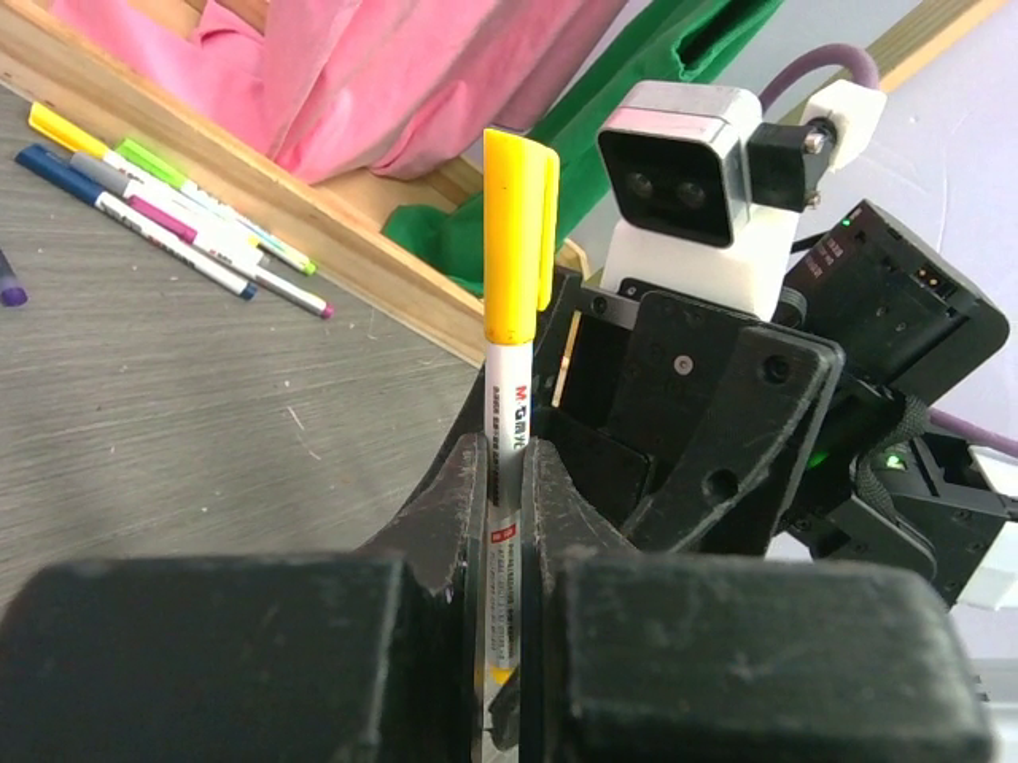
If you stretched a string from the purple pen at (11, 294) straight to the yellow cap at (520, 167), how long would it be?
11.9 in
